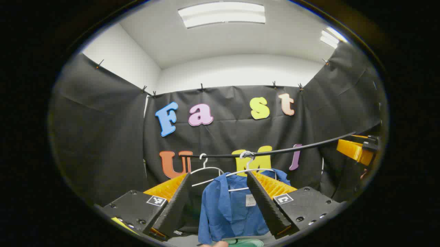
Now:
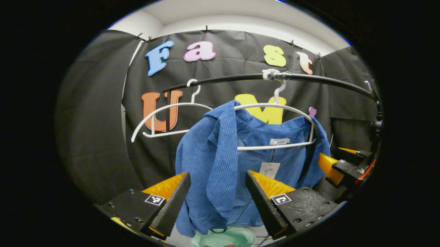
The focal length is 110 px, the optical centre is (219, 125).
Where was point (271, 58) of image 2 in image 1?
[256, 112]
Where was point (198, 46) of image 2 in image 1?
[198, 109]
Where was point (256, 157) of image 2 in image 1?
[242, 192]
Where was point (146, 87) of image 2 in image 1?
[162, 145]
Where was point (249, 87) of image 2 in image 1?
[241, 143]
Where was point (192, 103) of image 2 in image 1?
[204, 167]
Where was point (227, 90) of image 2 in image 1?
[224, 148]
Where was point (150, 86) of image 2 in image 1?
[165, 145]
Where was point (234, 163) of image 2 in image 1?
[228, 196]
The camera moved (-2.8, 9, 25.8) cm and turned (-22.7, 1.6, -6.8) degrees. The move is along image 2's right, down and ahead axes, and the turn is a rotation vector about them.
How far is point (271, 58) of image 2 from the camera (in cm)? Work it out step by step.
Match in image 1: (256, 112)
Lens distortion: too large to triangulate
Depth ≈ 57.5 cm
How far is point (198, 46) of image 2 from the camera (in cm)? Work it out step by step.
Match in image 1: (198, 109)
Lens distortion: too large to triangulate
Depth ≈ 56.7 cm
